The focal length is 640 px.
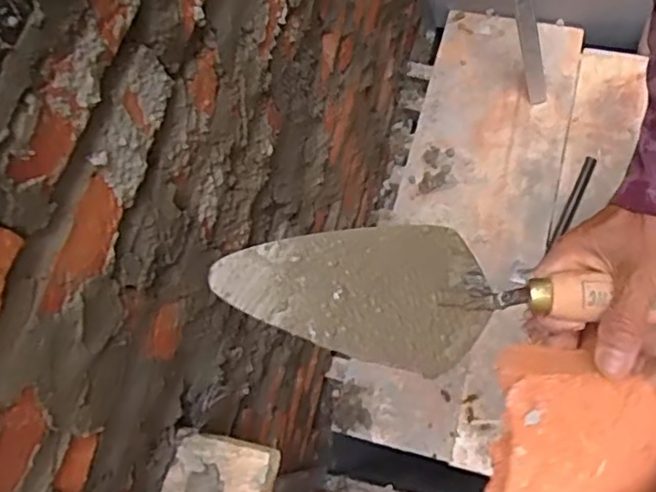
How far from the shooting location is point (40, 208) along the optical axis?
14.72 inches

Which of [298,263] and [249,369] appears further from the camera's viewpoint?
[249,369]

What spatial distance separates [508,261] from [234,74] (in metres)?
0.76

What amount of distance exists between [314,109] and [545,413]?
1.759 ft

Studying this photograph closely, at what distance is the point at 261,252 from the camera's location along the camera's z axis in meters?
0.40

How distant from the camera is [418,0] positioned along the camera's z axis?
4.150 feet

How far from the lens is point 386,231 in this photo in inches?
16.48

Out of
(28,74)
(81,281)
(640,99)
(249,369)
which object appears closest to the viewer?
(28,74)

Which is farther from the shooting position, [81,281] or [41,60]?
[81,281]

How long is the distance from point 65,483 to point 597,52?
118.1 centimetres

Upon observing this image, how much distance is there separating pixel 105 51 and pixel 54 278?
134 mm

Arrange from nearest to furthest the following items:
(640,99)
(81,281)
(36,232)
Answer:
1. (36,232)
2. (81,281)
3. (640,99)

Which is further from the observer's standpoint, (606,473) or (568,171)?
(568,171)

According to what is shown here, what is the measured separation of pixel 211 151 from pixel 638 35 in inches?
41.77

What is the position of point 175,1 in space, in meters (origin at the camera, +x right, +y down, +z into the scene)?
(-0.103, -0.172, 0.448)

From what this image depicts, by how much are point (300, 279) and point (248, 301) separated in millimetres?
33

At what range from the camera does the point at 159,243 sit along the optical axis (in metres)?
0.50

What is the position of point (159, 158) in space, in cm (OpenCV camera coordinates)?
(-11.7, -6.6, 48.1)

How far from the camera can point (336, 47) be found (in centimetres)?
85.1

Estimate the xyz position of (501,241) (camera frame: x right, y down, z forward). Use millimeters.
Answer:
(330, -11, 1174)

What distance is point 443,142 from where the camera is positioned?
124.1cm

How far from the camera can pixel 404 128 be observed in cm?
126.7

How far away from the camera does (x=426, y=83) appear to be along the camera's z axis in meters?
1.29
